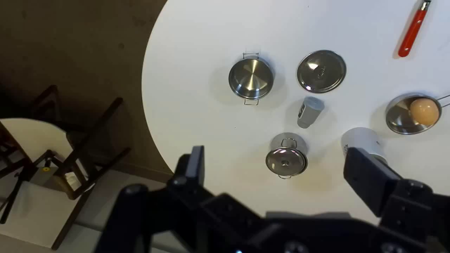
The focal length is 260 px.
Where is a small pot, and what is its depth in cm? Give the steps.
Pixel: (286, 160)
Opposite edges: (286, 132), (286, 178)
Size in the image = 178 - 132 = 46 px
Actual size ≈ 11.8 cm
Depth = focal length · actual size / size in the image = 260 · 11.8 / 46 = 66.7 cm
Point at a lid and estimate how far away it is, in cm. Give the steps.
Pixel: (322, 69)
Opposite edges: (297, 71), (345, 71)
Size in the image = 345 - 297 = 48 px
Actual size ≈ 10.0 cm
Depth = focal length · actual size / size in the image = 260 · 10.0 / 48 = 54.2 cm
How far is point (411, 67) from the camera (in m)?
0.519
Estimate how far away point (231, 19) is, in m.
0.547
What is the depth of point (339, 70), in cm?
55.1
